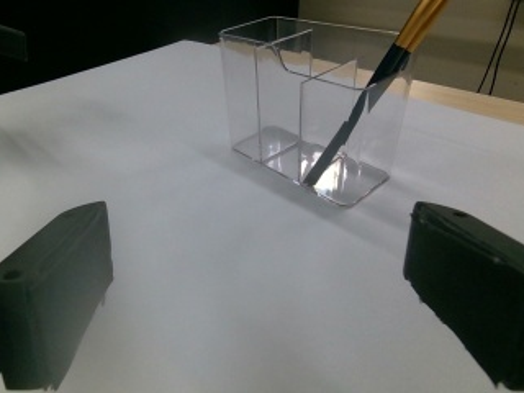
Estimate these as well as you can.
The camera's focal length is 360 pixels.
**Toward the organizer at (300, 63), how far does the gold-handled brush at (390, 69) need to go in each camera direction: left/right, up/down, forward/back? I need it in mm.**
37 millimeters left, then 30 millimeters up, then 71 millimeters forward

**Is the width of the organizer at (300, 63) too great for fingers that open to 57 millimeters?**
yes

